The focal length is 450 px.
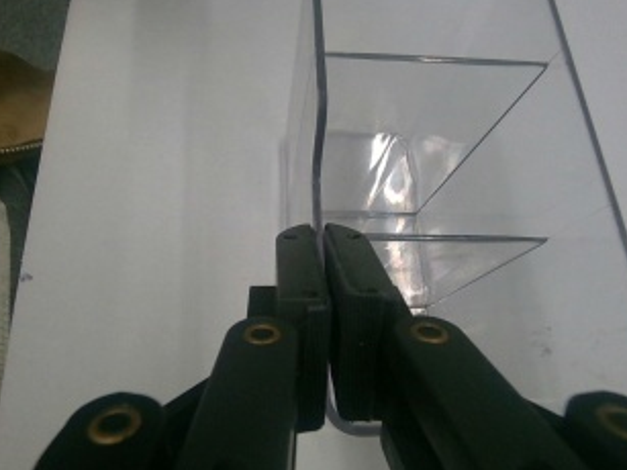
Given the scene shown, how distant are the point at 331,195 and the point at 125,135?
0.105m

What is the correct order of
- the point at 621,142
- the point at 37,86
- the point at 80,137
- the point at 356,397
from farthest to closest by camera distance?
1. the point at 37,86
2. the point at 621,142
3. the point at 80,137
4. the point at 356,397

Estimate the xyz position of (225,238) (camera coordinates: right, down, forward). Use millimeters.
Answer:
(-39, 1, 195)

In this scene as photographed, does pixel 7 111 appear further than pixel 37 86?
No

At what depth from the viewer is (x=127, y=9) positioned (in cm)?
23.7

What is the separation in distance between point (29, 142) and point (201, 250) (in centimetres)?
13.9

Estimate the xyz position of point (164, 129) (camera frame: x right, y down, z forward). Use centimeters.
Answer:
(-7.4, -5.2, 21.2)

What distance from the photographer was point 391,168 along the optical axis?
0.213 meters

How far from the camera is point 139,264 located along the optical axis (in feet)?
0.615

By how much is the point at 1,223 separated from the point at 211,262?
0.418 feet

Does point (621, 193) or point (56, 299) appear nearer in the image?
point (56, 299)

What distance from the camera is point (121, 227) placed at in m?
0.193

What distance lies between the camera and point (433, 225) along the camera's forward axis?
20.3 cm

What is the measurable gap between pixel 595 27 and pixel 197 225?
0.243 meters

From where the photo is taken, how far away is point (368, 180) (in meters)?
0.211

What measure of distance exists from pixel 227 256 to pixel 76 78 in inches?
5.02

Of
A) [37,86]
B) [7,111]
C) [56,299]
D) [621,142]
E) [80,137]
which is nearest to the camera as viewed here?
[56,299]

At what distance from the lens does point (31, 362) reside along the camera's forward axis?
6.64 inches

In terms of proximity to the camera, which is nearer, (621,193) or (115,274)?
(115,274)

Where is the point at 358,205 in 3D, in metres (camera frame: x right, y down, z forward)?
(0.020, -0.014, 0.207)

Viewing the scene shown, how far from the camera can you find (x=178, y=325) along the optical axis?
180 mm

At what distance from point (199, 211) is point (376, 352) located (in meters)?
0.142

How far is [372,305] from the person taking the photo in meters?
0.074
